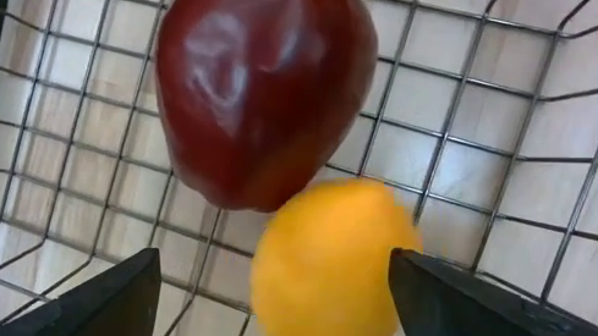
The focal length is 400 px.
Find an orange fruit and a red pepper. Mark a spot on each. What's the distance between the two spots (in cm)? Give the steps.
Orange fruit: at (323, 306), depth ≈ 12.5 cm
Red pepper: at (265, 53), depth ≈ 11.3 cm
Offset in the image plane ≈ 7.8 cm
Depth offset = 12.5 − 11.3 = 1.2 cm
Straight-line distance = √(offset in the image plane² + depth offset²) = √(7.8² + 1.2²) = 7.9 cm
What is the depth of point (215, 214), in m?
0.190
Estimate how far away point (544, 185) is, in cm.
16.3
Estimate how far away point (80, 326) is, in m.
0.064
